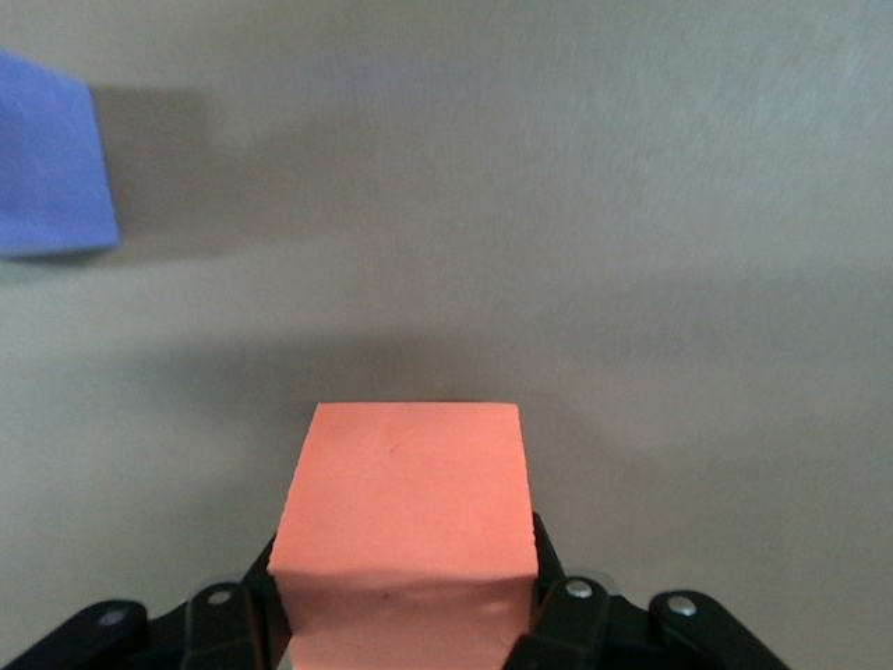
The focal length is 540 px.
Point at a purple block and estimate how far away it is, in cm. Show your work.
Position in the image: (53, 182)
Edges: (59, 74), (59, 253)
Size in the image = 253 - 74 = 179 px
Physical size ≈ 5.6 cm
Depth = focal length * physical size / size in the image = 540 * 5.6 / 179 = 16.9 cm
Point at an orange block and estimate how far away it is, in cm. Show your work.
Position in the image: (405, 557)
Edges: (276, 536), (532, 536)
Size in the image = 532 - 276 = 256 px
Physical size ≈ 6.0 cm
Depth = focal length * physical size / size in the image = 540 * 6.0 / 256 = 12.7 cm
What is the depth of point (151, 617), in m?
0.222
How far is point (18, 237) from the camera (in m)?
0.149
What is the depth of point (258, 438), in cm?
20.4
